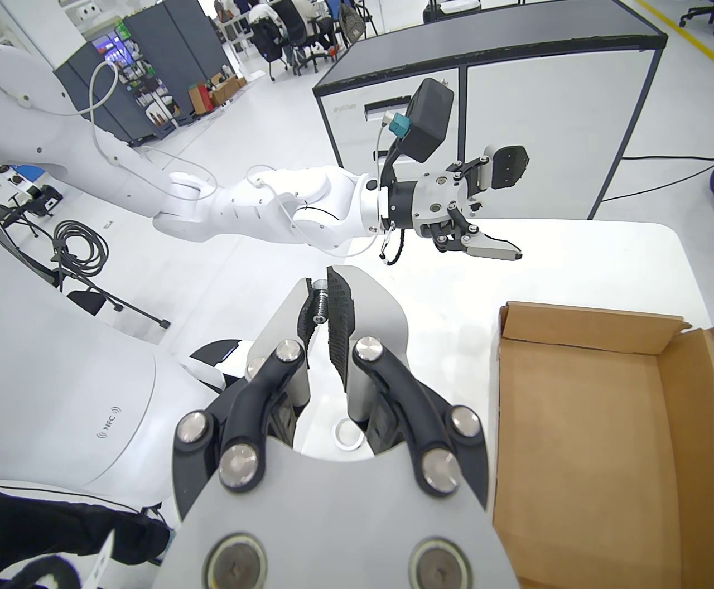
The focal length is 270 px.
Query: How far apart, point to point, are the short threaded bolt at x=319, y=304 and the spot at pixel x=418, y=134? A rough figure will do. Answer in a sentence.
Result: It comes to 18 cm.
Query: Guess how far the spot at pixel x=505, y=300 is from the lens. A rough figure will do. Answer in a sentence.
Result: That's 44 cm.
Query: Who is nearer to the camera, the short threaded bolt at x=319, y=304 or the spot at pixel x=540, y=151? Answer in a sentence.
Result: The nearer one is the short threaded bolt at x=319, y=304.
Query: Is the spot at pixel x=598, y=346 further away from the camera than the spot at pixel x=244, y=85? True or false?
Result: false
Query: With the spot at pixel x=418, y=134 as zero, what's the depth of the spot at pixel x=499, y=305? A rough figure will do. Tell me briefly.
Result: 22 cm farther.
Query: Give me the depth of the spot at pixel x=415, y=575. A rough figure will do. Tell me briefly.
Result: Approximately 4 cm.
